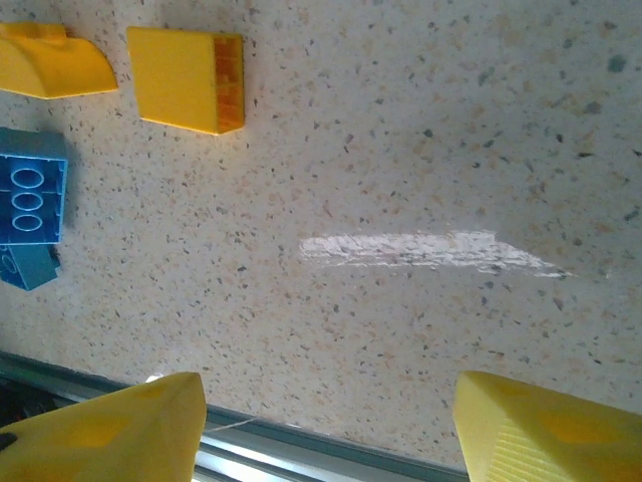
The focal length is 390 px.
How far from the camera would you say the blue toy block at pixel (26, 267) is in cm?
23.9
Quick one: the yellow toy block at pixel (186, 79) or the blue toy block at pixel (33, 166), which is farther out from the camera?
blue toy block
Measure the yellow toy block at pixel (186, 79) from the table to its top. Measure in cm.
1.6
